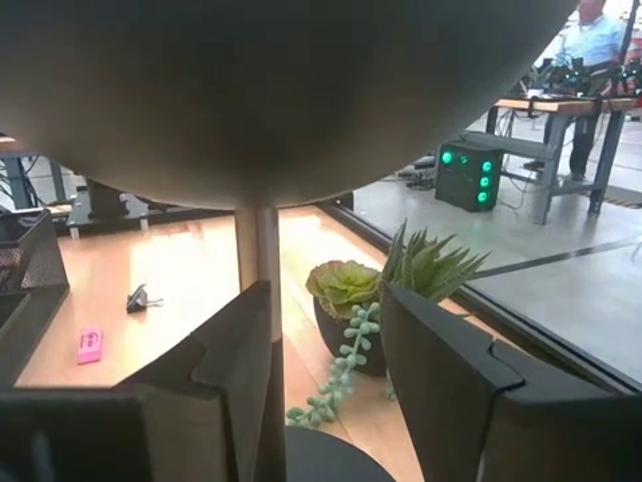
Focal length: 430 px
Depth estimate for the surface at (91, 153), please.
Depth: 8.1 centimetres.
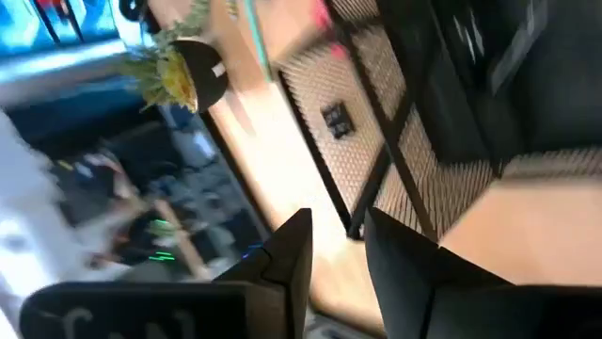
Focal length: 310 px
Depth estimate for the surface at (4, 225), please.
Depth: 292.4 centimetres.
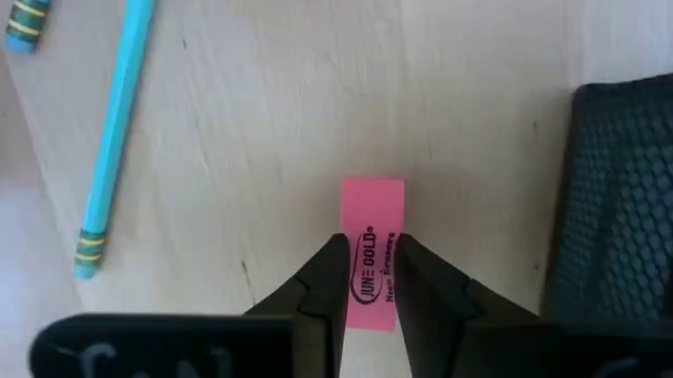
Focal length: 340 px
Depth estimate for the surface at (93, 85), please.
Depth: 12.1 centimetres.
